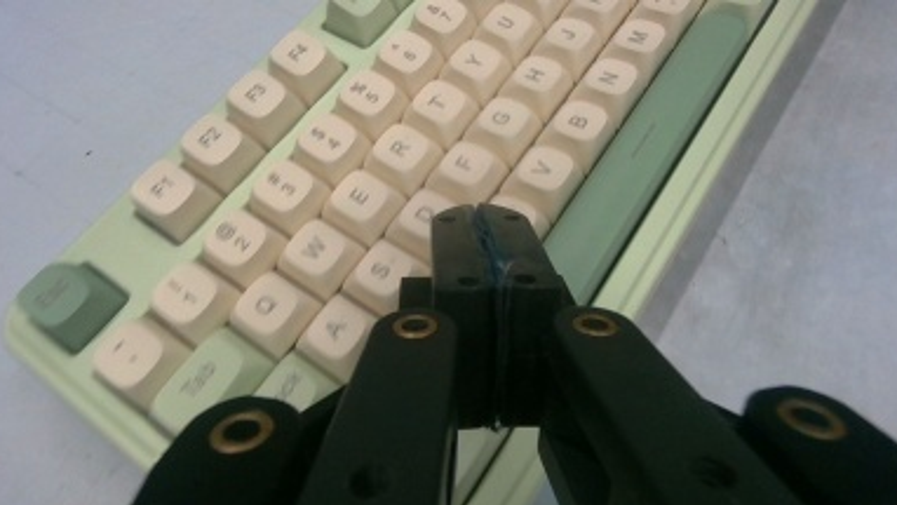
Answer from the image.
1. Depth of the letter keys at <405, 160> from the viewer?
142 millimetres
